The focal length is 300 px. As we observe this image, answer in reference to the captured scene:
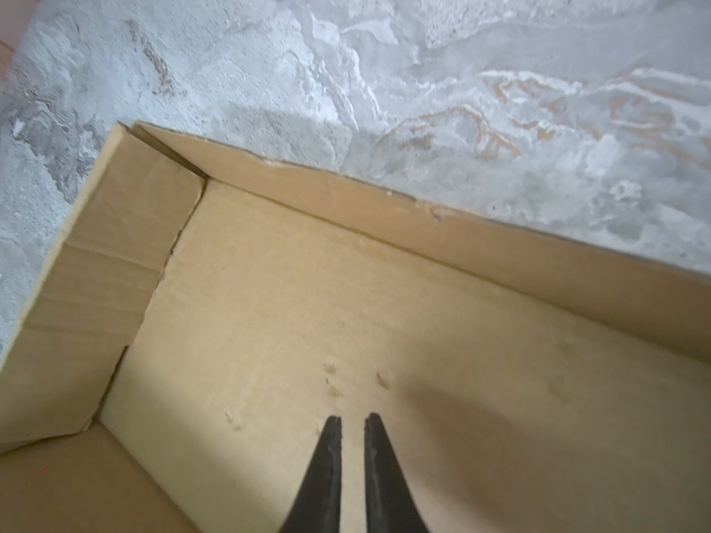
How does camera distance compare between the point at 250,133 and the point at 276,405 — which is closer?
the point at 276,405

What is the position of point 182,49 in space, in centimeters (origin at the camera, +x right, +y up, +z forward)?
(-13.3, 15.7, 22.5)

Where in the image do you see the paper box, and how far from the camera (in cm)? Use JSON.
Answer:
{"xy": [315, 300], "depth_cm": 14.5}

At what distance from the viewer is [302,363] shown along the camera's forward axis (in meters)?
0.14

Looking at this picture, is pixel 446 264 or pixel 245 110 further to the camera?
pixel 245 110

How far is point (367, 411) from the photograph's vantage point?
127 millimetres

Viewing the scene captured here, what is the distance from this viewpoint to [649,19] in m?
0.12

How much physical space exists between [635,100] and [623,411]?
0.11 m

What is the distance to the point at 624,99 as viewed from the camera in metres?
0.12

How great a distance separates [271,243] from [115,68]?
24.4cm

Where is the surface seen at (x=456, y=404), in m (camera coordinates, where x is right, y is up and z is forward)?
(0.038, -0.049, 0.116)

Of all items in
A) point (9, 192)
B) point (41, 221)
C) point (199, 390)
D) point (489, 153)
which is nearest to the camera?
point (489, 153)

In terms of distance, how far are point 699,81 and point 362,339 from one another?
15.5 centimetres

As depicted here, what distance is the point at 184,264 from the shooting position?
0.585ft

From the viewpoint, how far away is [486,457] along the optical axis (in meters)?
0.11

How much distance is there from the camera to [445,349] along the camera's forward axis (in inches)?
4.75

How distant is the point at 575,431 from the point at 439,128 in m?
0.12

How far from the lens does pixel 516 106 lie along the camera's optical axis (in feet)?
0.42
